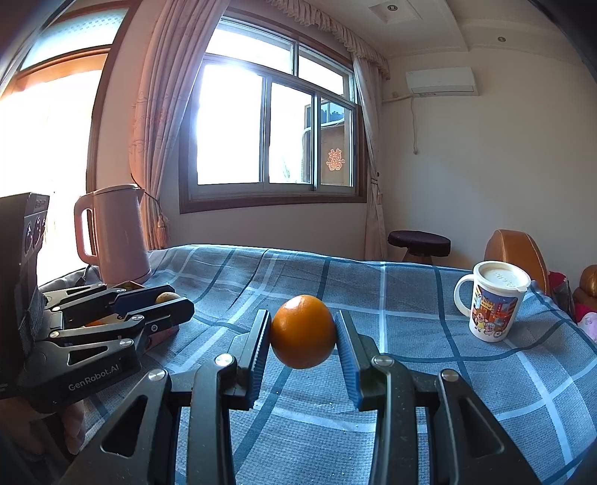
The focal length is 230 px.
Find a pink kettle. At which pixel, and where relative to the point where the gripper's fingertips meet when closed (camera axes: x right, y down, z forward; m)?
(116, 235), offset (-0.409, -0.084, 0.253)

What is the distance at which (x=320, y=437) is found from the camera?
14.4 centimetres

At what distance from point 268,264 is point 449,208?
7.248 feet

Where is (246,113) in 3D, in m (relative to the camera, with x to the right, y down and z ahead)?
(-0.379, -0.992, 1.334)

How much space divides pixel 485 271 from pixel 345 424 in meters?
0.287

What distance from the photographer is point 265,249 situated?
0.473m

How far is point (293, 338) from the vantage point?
0.103 metres

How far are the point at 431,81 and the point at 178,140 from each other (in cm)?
239.1

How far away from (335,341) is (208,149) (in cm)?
144.9

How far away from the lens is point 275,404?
0.181 metres

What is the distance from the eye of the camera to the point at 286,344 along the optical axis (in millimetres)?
104

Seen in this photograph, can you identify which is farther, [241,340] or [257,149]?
[257,149]

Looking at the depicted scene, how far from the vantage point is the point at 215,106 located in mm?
1163

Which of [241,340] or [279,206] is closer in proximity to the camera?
[241,340]

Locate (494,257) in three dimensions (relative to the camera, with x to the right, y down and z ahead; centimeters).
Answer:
(117.6, 0.5, 102.9)

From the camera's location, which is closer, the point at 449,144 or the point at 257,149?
the point at 257,149

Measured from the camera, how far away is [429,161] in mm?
1964

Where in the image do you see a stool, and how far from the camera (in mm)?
(418,241), 1751 mm

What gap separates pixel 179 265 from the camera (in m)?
0.474

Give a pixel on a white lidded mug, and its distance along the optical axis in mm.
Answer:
(493, 302), 219 mm
